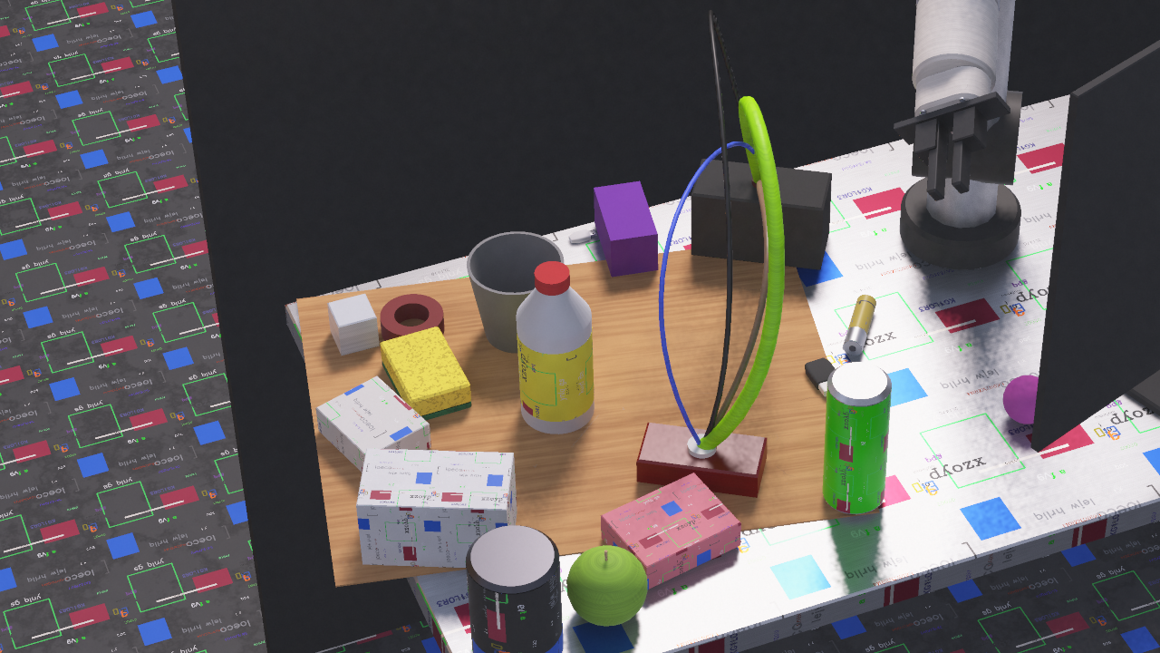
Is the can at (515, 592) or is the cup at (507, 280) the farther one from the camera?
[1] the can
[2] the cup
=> 2
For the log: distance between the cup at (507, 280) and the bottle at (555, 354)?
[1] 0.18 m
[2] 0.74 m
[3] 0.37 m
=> 1
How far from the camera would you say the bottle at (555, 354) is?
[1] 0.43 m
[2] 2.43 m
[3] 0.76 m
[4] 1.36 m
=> 2
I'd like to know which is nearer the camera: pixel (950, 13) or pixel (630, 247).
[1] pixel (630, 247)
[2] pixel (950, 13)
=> 2
